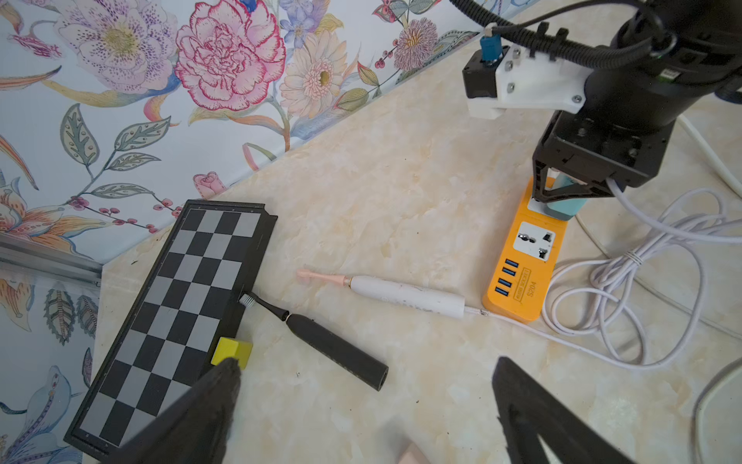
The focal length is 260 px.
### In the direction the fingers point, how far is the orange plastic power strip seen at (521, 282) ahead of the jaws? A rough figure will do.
About 15 centimetres along the axis.

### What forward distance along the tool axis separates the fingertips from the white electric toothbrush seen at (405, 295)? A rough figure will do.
17 centimetres along the approach axis.

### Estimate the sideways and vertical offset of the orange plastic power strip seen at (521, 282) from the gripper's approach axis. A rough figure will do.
You'd move 16 centimetres right and 8 centimetres down.

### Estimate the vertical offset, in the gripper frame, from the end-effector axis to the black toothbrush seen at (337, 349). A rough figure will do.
Shift 16 centimetres down.

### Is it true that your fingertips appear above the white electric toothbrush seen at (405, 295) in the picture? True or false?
False.

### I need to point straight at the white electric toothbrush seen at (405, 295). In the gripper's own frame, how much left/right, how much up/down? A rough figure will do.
Go 4 centimetres right and 11 centimetres down.

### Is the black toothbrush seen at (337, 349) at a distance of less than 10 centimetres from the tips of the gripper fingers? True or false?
False.

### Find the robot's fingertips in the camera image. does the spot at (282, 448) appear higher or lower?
The spot at (282, 448) is lower in the camera image.

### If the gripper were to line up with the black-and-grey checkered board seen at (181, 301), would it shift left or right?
My answer: left.

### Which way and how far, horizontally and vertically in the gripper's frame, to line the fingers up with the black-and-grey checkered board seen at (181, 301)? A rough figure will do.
It's 25 centimetres left and 16 centimetres down.

